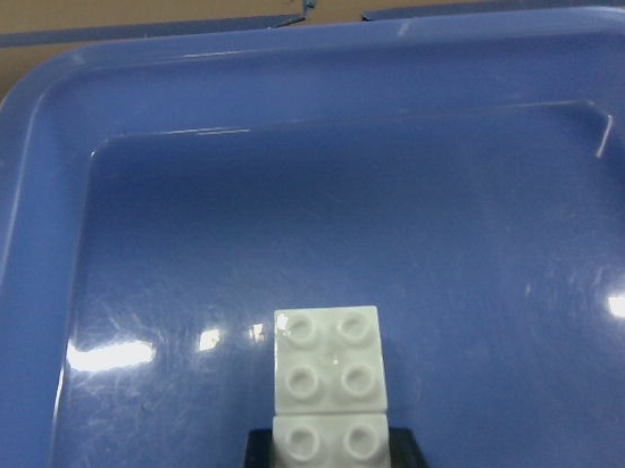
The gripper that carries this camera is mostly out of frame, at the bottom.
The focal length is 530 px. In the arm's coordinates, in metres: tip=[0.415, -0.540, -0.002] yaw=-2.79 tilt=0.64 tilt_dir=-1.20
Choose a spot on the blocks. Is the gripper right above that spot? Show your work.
Blocks: at (328, 431)
Where the gripper would land: (329, 462)
Gap right in the picture ≈ -0.001 m
Gap up in the picture ≈ 0.004 m
Picture right, in the arm's axes = (cos(yaw), sin(yaw)) = (cos(-2.79), sin(-2.79)) = (-0.939, -0.344)
Picture up, in the arm's axes = (-sin(yaw), cos(yaw)) = (0.344, -0.939)
Move = gap right × picture right + gap up × picture up = -0.001 × (-0.939, -0.344) + 0.004 × (0.344, -0.939) = (0.002, -0.003) m
Goal = tip + move = (0.415, -0.540) + (0.002, -0.003) = (0.417, -0.543) m
Distance to move = √(0.002² + (-0.003)²) = 0.004 m
Lined up (within 0.02 m)? 0.004 < 0.02, so yes
